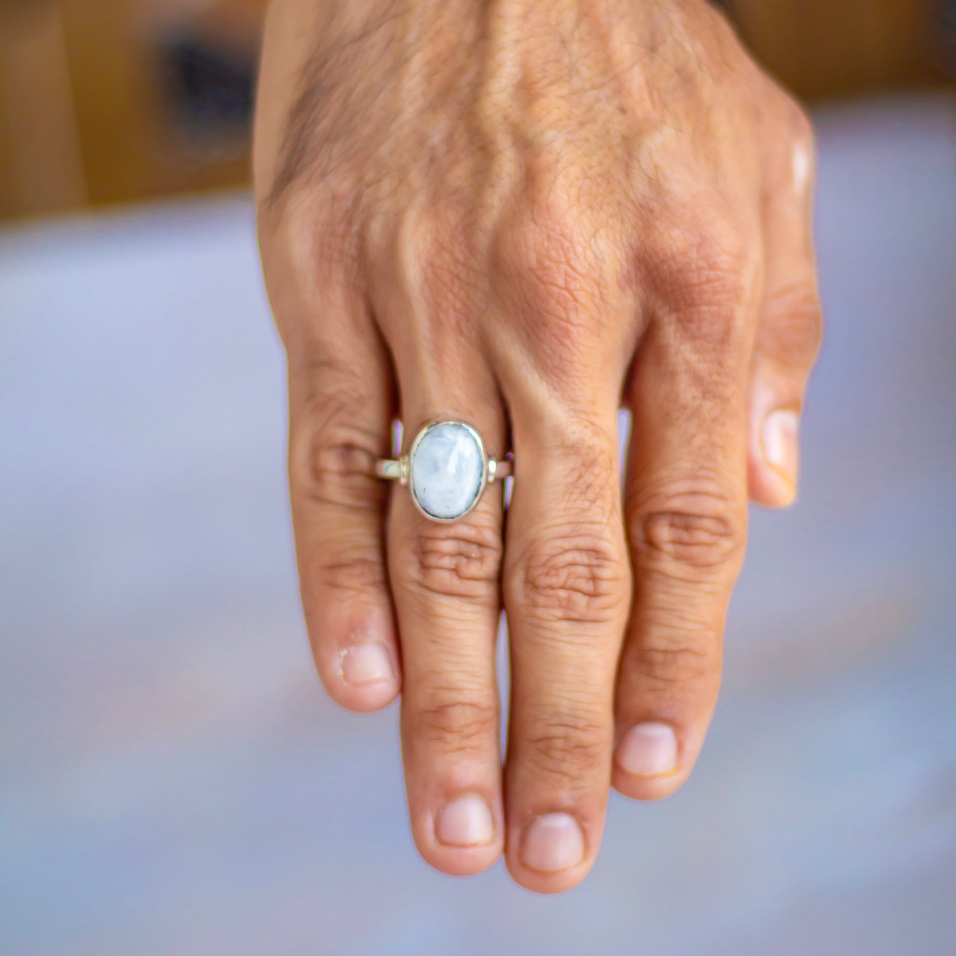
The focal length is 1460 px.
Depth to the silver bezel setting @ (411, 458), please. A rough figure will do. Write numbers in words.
Twenty-four centimetres.
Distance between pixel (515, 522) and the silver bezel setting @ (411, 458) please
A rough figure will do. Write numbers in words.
Two centimetres.
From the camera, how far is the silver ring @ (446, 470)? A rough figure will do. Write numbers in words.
Twenty-four centimetres.
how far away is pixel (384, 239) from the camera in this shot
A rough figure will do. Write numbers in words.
Twenty-four centimetres.
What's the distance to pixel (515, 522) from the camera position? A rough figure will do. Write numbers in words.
Twenty-four centimetres.
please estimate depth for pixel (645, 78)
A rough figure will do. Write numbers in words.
Twenty-four centimetres.
